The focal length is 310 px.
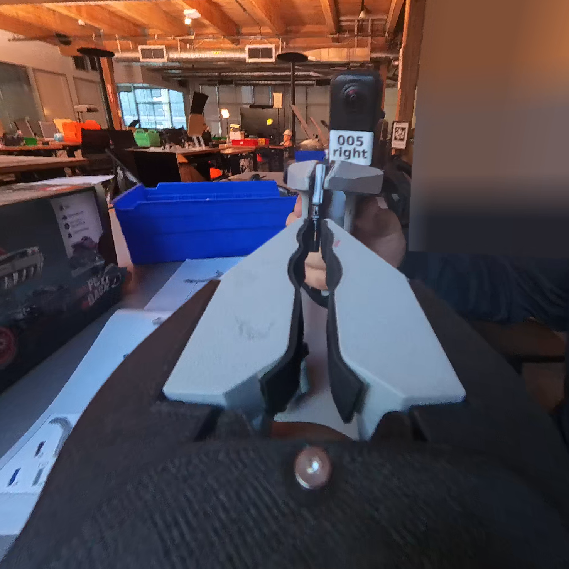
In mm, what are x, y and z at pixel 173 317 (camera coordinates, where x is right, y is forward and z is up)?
(-29, 87, -8)

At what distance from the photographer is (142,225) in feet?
1.596

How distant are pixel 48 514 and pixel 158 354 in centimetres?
3.0

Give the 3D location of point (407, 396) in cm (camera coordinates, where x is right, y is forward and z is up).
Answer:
(2.6, 6.5, -2.2)

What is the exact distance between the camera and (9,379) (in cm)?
28.4

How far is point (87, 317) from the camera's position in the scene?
0.361 m

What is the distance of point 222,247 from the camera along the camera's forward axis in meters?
0.531

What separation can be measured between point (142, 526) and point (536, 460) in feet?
0.209

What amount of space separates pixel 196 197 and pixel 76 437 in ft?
2.151

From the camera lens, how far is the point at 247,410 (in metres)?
0.072

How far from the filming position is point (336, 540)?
46 millimetres

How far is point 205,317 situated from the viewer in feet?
0.284

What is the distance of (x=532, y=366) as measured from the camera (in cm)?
40.1

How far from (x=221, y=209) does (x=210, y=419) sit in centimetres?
46.2

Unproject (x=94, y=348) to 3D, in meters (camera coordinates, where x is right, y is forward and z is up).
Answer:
(-0.163, 0.299, -0.051)

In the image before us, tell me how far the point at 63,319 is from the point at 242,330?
1.045 ft

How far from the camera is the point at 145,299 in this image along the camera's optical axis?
1.360ft
